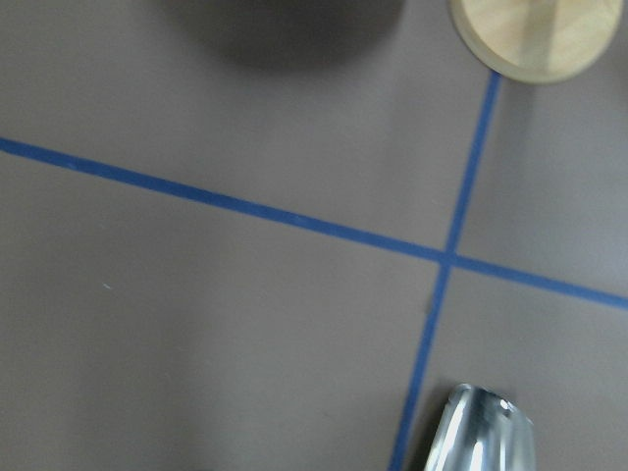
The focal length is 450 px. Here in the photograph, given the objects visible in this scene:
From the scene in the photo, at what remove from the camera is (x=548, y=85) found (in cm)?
37.9

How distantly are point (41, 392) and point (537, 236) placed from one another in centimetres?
39.3

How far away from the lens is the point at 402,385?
0.354 meters

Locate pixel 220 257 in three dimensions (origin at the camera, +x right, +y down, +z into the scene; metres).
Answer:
(-0.070, 0.017, 0.335)

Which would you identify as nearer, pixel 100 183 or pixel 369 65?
pixel 100 183

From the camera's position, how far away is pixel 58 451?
0.315 metres

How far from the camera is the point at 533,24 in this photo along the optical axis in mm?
367

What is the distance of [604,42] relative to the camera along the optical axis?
0.378 m

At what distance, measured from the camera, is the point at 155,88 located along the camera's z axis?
331 mm

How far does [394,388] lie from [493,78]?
0.262 meters

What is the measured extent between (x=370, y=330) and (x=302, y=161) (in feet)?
0.460

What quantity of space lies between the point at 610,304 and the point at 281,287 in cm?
28.0

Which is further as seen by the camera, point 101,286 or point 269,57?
point 269,57

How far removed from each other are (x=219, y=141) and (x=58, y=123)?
11.2 cm

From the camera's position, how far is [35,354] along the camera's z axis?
31.5 cm

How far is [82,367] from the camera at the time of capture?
1.047 ft

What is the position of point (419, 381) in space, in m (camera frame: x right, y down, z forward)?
(0.082, 0.116, 0.356)

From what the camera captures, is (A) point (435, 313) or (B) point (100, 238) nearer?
(B) point (100, 238)

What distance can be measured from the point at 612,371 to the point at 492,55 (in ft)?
0.926

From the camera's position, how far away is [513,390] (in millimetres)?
368

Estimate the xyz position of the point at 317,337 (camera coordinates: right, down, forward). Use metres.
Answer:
(0.002, 0.078, 0.345)
